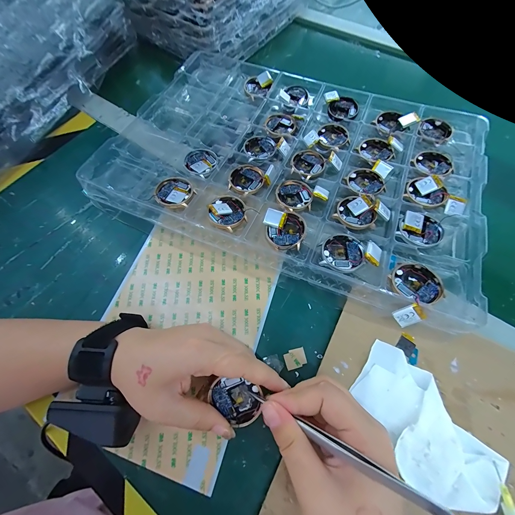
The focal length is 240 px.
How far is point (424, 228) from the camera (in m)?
0.256
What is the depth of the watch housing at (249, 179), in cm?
30.2
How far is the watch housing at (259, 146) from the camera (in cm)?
32.9
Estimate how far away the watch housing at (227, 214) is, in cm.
27.3
